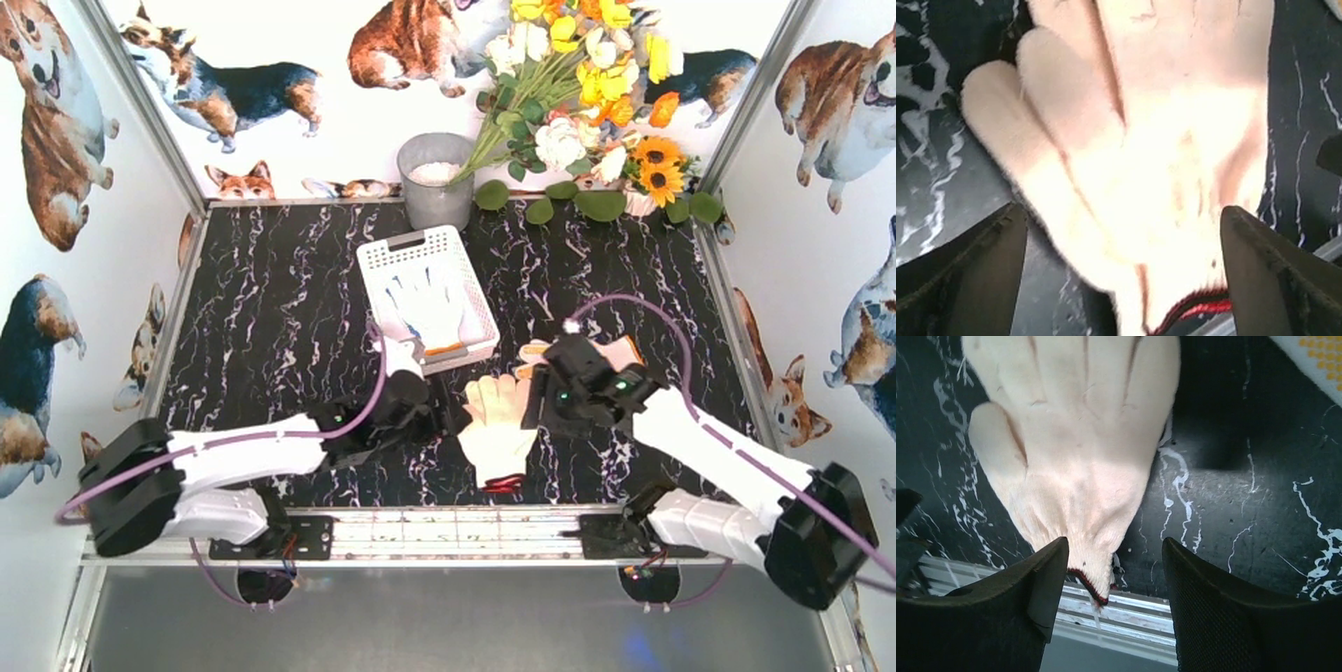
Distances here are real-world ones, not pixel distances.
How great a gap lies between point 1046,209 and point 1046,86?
5.0 centimetres

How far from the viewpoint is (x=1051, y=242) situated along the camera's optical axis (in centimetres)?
22.9

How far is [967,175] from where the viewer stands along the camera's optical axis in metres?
0.201

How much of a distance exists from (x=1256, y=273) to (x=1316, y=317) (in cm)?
3.3

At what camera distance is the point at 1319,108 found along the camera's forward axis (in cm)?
33.8

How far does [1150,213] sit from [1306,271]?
14.2cm

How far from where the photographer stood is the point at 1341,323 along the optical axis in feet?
0.216

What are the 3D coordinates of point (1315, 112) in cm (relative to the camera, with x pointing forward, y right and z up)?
(33.6, 13.2, 3.7)

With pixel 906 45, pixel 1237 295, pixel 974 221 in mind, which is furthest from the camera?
pixel 974 221

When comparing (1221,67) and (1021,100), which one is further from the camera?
(1221,67)

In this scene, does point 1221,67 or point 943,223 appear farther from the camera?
point 1221,67

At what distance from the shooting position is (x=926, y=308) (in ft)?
0.254

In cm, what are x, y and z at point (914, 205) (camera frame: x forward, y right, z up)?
(19.1, -7.7, -1.4)

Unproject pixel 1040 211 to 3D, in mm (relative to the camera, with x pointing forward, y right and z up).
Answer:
(207, -32, -18)

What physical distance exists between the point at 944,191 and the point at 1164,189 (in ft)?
0.329

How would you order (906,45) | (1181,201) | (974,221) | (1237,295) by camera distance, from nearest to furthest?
(1237,295)
(906,45)
(974,221)
(1181,201)

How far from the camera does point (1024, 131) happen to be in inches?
7.82

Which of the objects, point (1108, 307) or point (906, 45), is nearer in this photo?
point (906, 45)

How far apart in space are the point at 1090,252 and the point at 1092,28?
0.315 ft

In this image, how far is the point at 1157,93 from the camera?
0.230m

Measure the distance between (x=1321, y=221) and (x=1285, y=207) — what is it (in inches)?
1.89

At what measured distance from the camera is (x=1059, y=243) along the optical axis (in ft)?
0.703

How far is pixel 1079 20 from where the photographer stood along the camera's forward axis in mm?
210
